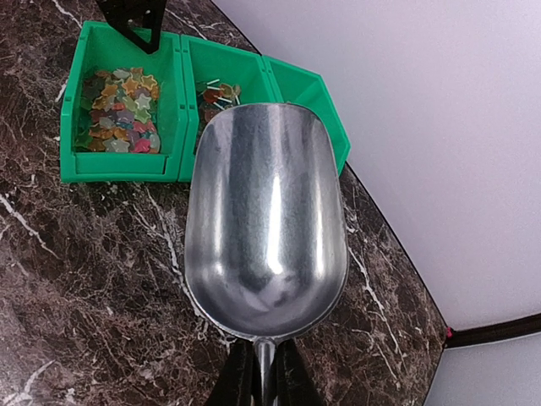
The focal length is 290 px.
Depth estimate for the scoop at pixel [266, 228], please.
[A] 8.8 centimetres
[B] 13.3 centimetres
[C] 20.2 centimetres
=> A
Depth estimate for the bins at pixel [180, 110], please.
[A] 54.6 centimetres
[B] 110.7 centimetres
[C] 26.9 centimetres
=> C
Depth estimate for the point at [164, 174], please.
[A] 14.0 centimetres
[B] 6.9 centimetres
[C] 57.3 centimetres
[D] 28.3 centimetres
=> D
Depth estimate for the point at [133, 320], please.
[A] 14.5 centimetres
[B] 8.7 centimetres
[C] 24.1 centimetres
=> C
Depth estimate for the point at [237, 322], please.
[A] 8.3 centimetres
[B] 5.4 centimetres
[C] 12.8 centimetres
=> A
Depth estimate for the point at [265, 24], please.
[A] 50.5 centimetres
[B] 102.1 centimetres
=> A
